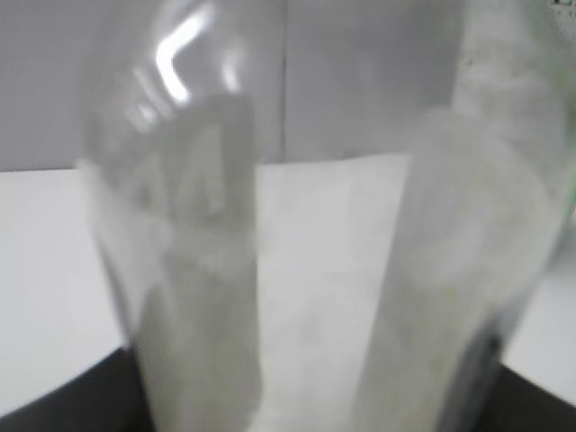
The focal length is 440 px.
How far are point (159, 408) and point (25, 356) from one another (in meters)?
0.126

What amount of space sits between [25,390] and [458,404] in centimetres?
15.7

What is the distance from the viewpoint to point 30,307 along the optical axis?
0.195 metres

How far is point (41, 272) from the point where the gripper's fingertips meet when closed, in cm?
15.2

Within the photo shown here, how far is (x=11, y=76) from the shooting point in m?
0.255

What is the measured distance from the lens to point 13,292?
7.94 inches

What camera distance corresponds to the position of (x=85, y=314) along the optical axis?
19.1 cm

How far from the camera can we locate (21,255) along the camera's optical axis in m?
0.222

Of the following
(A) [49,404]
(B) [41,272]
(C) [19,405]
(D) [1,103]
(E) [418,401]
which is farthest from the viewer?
(D) [1,103]

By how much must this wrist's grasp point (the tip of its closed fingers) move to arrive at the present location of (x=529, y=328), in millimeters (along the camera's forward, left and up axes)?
(59, -94, -18)

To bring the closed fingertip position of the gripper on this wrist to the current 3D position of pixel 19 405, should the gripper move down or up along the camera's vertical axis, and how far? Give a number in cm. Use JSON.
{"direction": "down", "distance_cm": 4.0}

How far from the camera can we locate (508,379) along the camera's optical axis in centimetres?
7.6

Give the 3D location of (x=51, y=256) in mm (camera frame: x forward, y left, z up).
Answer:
(221, 119, -26)

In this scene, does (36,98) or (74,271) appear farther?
(36,98)

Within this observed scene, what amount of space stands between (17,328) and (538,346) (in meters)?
0.209

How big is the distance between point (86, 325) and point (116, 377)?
4.97 inches

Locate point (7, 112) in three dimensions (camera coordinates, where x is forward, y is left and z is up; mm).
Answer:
(272, 173, 55)

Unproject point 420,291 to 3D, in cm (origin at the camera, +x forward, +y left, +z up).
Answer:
(21.1, -6.2, -4.2)

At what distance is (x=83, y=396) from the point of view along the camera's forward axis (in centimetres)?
7.0

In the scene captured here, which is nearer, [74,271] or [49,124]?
[74,271]

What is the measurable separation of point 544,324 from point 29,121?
0.987 feet

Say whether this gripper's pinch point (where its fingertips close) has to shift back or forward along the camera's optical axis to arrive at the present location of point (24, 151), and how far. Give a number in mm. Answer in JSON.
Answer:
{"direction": "forward", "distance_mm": 173}

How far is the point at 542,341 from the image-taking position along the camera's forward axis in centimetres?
17.3

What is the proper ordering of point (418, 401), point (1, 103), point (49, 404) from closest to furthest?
point (49, 404), point (418, 401), point (1, 103)

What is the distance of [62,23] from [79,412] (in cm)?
23.5

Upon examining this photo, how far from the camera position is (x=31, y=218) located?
0.246 m

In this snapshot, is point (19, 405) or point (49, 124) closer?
point (19, 405)
